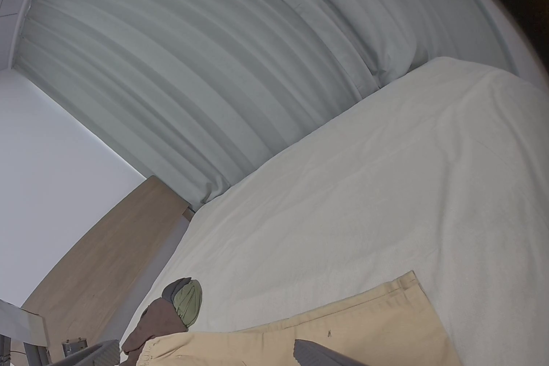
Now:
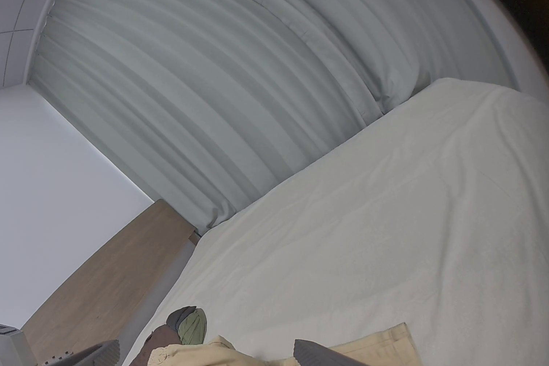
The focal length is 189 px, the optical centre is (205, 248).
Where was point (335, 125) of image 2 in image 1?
[330, 97]
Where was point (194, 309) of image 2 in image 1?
[189, 280]
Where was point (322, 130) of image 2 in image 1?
[318, 102]
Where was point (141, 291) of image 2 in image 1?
[136, 267]
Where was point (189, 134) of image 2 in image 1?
[180, 108]
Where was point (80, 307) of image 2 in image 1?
[75, 286]
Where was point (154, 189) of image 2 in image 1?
[146, 165]
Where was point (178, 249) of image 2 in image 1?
[173, 225]
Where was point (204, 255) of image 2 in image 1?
[198, 229]
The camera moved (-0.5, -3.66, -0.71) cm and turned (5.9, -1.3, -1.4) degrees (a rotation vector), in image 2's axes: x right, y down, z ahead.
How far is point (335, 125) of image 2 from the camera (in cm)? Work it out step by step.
In image 1: (330, 97)
Lens distortion: too large to triangulate
Depth by eye ≈ 78.4 cm
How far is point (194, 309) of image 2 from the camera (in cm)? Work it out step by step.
In image 1: (189, 280)
Lens distortion: small
With the camera's turn undone = (189, 280) rotated by (-5.9, 1.3, 1.4) degrees = (192, 300)
Parallax in y = 300 − 309 = -9 px, too small to triangulate
Depth by eye ≈ 65.6 cm
